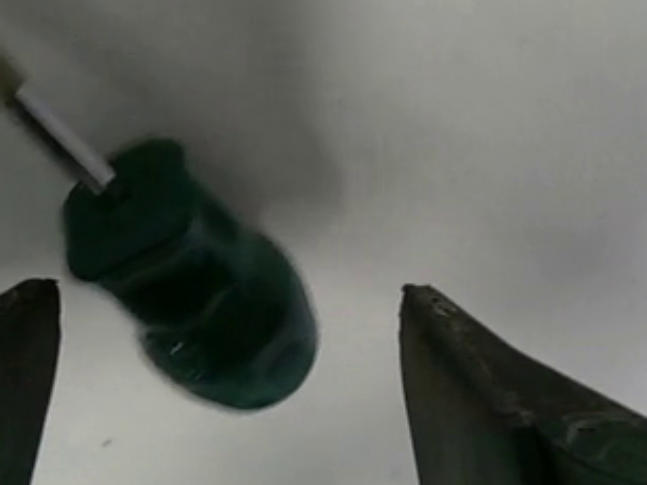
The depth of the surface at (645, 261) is 250 mm.
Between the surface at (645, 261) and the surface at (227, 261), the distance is 156 mm.
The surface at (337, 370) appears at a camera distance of 241 mm.
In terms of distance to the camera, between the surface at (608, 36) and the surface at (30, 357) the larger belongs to the surface at (608, 36).
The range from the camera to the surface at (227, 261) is 140 mm.
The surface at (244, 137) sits 149 mm from the camera.
